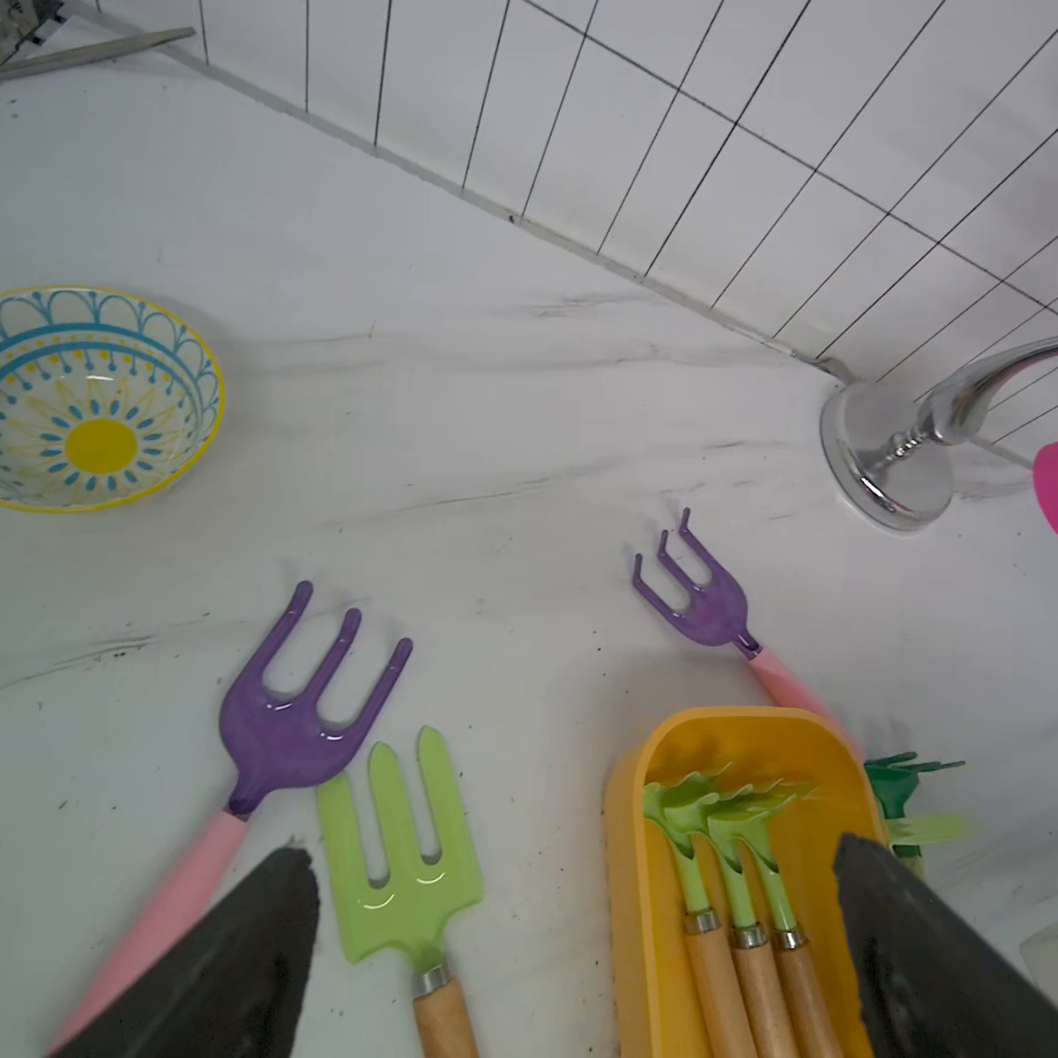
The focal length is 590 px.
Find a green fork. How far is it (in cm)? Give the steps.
Pixel: (394, 912)
Edges: (336, 915), (482, 886)
Span in pixels = √((482 - 336)² + (915 - 886)²) = 149 px
Actual span ≈ 7.4 cm
Depth = focal length × actual span / span in pixels = 590 × 7.4 / 149 = 29.3 cm
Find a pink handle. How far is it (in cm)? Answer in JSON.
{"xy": [182, 897], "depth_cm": 27.1}
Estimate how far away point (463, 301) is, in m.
0.467
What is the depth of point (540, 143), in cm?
48.7
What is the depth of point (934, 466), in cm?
58.7
